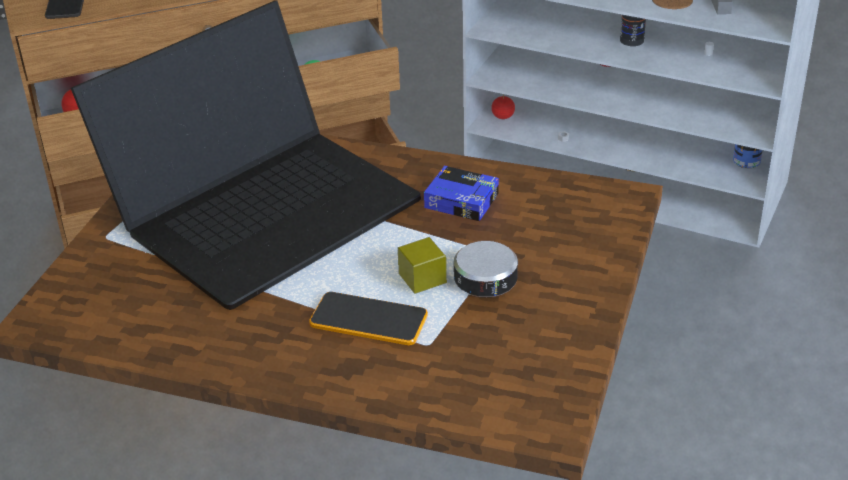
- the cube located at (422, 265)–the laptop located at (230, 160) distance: 0.39 meters
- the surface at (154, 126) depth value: 1.80 meters
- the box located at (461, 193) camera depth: 1.82 meters
